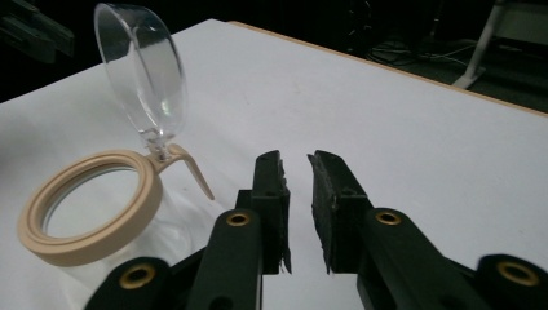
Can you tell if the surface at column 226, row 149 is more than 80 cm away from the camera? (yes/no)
no

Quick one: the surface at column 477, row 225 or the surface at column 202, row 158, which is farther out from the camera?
Looks like the surface at column 202, row 158.

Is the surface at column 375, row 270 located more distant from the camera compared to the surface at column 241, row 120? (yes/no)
no

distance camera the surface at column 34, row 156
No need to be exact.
Depth: 35 cm.

